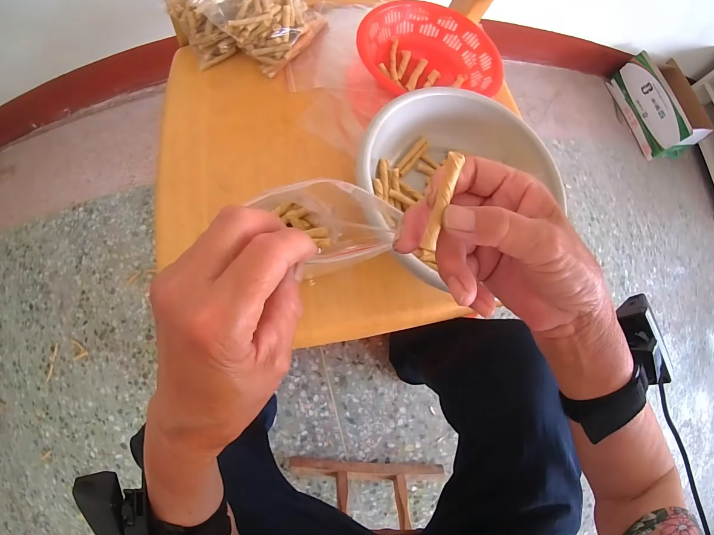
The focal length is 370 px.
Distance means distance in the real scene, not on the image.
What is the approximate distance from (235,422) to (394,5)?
421 millimetres

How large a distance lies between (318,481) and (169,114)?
2.246 feet

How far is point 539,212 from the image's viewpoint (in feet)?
0.57

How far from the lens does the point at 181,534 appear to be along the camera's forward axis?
0.17 m

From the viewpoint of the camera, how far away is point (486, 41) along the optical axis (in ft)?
1.18

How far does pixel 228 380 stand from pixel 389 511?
714 mm

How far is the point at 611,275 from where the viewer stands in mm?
841

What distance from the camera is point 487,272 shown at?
202 mm

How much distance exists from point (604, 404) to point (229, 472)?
32.4 cm

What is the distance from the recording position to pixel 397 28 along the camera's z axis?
373 mm

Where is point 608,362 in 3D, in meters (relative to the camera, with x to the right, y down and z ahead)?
(0.146, 0.055, 0.176)

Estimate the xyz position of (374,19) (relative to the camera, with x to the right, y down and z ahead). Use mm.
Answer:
(18, -272, 342)

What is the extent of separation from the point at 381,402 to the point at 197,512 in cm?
56.6

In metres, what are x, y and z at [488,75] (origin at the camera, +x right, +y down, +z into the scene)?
(0.146, -0.217, 0.360)

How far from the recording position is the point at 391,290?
32.2 cm

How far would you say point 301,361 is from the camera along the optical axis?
701mm

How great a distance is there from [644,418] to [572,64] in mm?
1217

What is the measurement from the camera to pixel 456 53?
0.39 m
